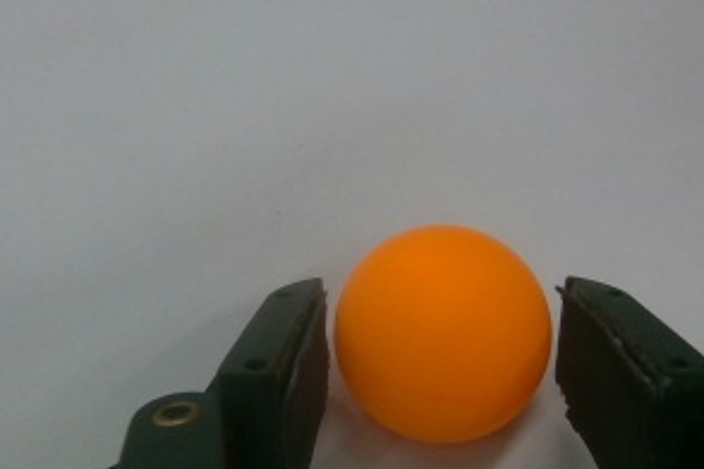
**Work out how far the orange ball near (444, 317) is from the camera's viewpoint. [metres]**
The orange ball near (444, 317) has a depth from the camera of 0.073 metres.

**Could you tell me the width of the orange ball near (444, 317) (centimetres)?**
The true width of the orange ball near (444, 317) is 3.3 centimetres.

